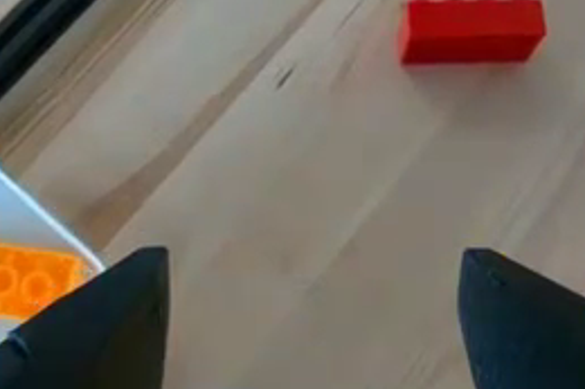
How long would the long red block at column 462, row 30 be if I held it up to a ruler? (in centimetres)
Lengthwise, the long red block at column 462, row 30 comes in at around 6.6 cm.
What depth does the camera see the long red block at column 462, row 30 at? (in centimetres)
Judging by eye, the long red block at column 462, row 30 is 33.9 cm from the camera.
